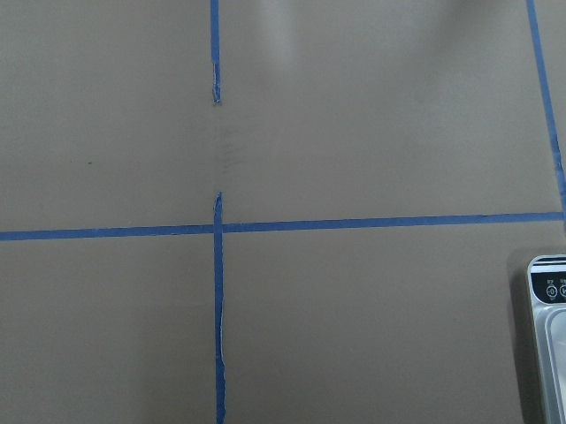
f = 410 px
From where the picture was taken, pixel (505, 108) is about 49.1 centimeters away.
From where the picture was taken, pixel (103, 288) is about 44.6 centimeters away.
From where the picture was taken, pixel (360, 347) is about 44.2 centimeters away.
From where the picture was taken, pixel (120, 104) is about 48.1 centimeters away.
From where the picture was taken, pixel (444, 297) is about 45.4 centimeters away.
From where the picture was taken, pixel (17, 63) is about 48.6 centimeters away.
